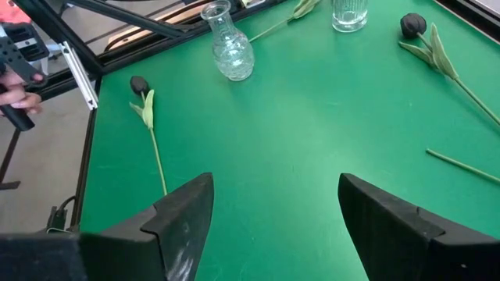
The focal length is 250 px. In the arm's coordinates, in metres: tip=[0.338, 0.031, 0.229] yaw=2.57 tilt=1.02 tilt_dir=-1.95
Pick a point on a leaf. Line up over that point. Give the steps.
Leaf: pixel (440, 58)
Going straight down, the gripper lands at: (319, 271)
Gap right in the picture ≈ 0.221 m
Gap up in the picture ≈ 0.276 m
Picture right, in the arm's axes = (cos(yaw), sin(yaw)) = (cos(2.57), sin(2.57)) = (-0.841, 0.541)
Picture up, in the arm's axes = (-sin(yaw), cos(yaw)) = (-0.541, -0.841)
Move = gap right · picture right + gap up · picture up = 0.221 · (-0.841, 0.541) + 0.276 · (-0.541, -0.841) = (-0.335, -0.113) m
New position = tip + move = (0.338, 0.031) + (-0.335, -0.113) = (0.003, -0.082) m
Distance to move = √((-0.335)² + (-0.113)²) = 0.354 m
Lined up before moving (within 0.02 m)? 0.354 ≥ 0.02, so no
